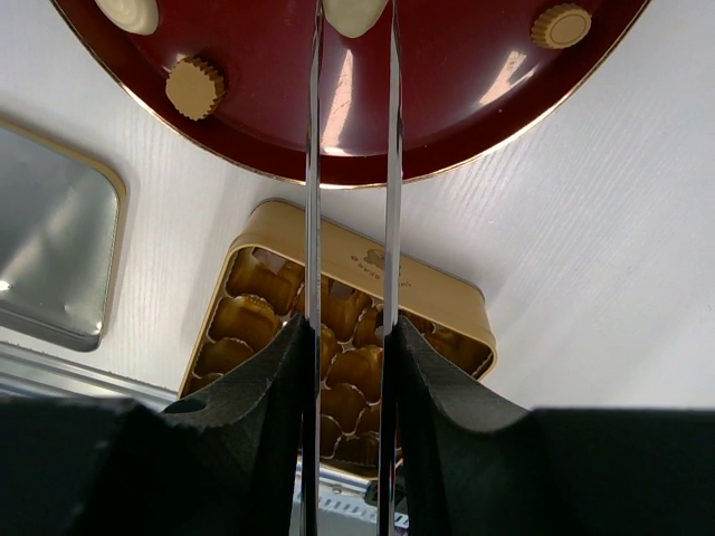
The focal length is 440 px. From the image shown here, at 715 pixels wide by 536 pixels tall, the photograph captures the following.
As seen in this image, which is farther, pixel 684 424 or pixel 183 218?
pixel 183 218

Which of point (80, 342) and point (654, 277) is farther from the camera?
point (80, 342)

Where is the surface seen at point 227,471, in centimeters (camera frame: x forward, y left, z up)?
(5.4, 1.6, -2.5)

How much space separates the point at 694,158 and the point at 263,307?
286 millimetres

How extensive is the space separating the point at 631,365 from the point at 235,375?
36.1 centimetres

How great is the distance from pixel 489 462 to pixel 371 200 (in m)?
0.25

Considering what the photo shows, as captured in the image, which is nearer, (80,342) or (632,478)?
(632,478)

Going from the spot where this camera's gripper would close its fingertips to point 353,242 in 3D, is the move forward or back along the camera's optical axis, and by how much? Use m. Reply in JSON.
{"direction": "forward", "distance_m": 0.138}

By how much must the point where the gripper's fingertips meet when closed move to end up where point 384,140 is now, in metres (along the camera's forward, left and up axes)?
(0.108, -0.018, 0.093)

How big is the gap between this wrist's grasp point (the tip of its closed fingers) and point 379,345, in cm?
15.1

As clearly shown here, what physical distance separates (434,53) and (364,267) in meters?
0.13

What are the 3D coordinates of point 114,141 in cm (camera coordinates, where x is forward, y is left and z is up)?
(27.4, 15.5, 8.0)

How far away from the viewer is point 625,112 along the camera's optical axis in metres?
0.24

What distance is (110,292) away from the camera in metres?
0.34

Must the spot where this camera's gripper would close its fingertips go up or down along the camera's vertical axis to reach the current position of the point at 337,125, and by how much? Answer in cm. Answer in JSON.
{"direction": "up", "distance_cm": 10.1}

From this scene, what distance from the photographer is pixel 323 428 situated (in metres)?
0.35

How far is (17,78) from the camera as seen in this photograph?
0.840 feet

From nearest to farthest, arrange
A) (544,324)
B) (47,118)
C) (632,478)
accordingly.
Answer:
1. (632,478)
2. (47,118)
3. (544,324)

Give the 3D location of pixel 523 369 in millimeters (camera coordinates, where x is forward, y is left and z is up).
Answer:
(360, -135, -84)

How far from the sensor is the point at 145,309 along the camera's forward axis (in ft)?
1.16

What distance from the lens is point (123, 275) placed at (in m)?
0.34

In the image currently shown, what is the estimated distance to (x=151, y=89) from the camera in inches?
9.35

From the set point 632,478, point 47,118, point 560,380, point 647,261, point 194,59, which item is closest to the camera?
point 632,478

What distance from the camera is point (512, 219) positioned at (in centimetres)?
28.4

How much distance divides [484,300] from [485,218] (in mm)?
67

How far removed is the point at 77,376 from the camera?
40.8 centimetres

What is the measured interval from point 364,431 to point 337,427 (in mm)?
21
